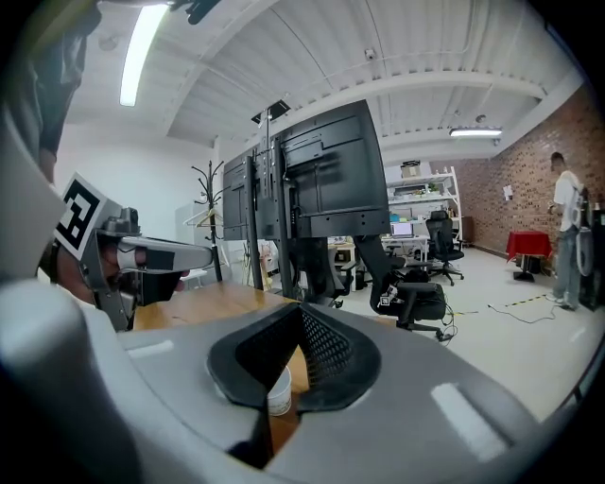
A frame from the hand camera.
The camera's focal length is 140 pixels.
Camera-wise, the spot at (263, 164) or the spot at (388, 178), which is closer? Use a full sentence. Between the spot at (263, 164) and the spot at (388, 178), the one closer to the camera is the spot at (263, 164).
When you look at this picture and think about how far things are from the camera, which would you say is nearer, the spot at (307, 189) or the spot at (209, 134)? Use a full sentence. In this photo, of the spot at (307, 189) and the spot at (209, 134), the one closer to the camera is the spot at (307, 189).
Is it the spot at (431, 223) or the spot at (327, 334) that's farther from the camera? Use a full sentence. Of the spot at (431, 223) and the spot at (327, 334), the one sitting further away is the spot at (431, 223).
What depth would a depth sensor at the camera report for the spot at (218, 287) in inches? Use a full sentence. The scene depth at the spot at (218, 287) is 29.8 inches.
